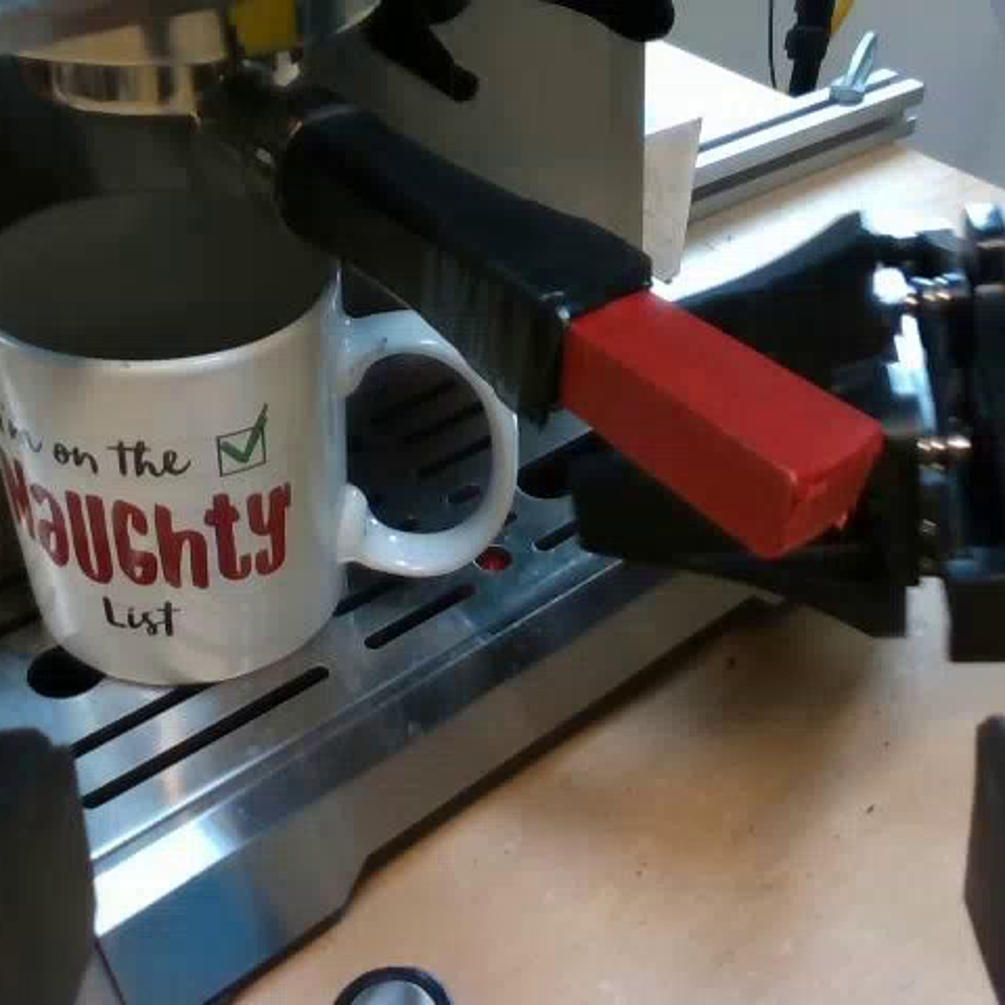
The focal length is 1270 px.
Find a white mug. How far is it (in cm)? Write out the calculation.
Location: (220, 524)
Opposite edges: (195, 193), (305, 641)
Apparent size = sqrt((305 - 195)^2 + (641 - 193)^2) = 461 px
Physical size ≈ 11.3 cm
Depth = focal length * physical size / apparent size = 1270 * 11.3 / 461 = 31.1 cm
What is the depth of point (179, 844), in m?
0.283
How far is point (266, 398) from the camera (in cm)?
27.1
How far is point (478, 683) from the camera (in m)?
0.328
